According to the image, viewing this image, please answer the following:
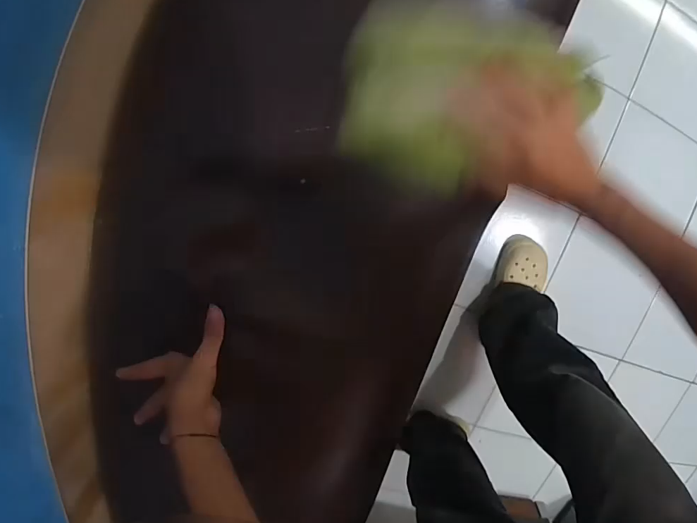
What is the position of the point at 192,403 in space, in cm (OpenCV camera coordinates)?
(-14.9, 12.4, 36.6)

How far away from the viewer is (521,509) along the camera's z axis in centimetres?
100.4

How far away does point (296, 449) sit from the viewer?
0.551 metres

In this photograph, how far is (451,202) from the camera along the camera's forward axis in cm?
37.5

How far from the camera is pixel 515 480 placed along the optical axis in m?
1.071

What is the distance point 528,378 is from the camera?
2.353 ft

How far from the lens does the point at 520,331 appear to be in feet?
2.631

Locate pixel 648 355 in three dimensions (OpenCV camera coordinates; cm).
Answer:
(79.0, 25.9, 93.7)

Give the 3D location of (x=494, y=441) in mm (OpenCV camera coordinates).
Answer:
(370, 488, 1044)

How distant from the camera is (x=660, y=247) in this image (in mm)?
271

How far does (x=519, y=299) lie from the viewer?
2.754 ft

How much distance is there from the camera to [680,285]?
0.261 meters

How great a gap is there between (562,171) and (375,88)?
0.566 feet

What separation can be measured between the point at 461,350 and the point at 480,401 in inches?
6.35
